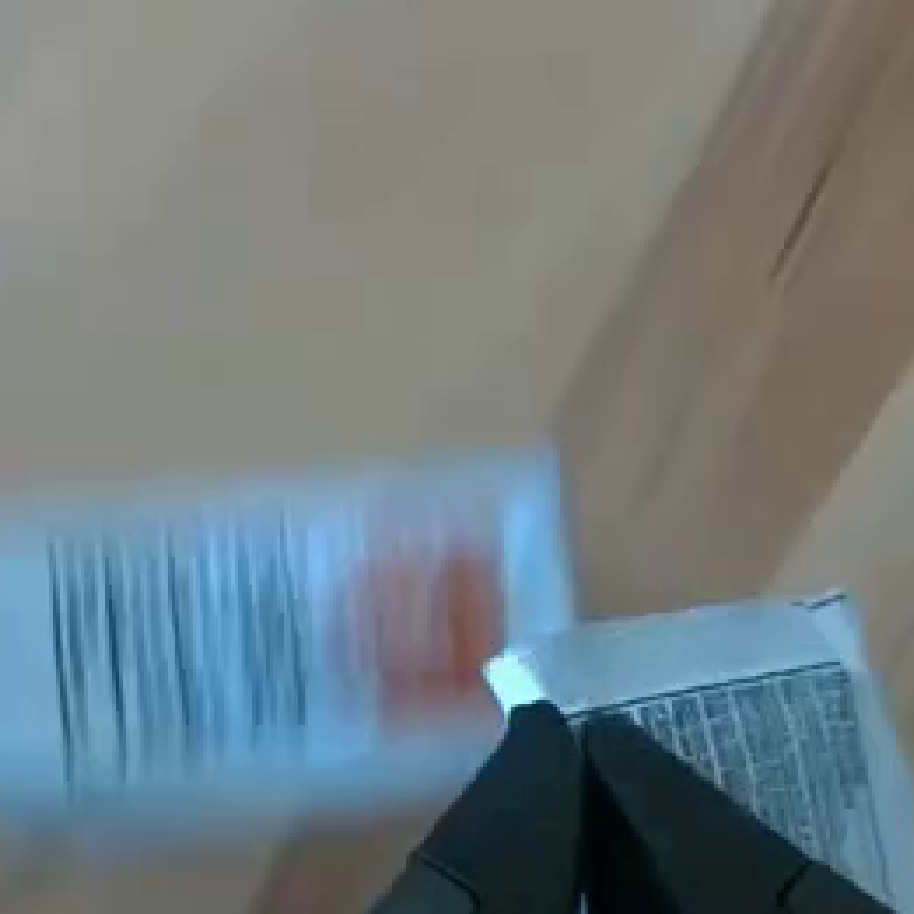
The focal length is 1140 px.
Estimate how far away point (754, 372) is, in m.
0.14
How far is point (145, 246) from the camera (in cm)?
13.1
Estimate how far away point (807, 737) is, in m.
0.13
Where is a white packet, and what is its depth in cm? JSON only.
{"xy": [239, 635], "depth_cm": 12.2}
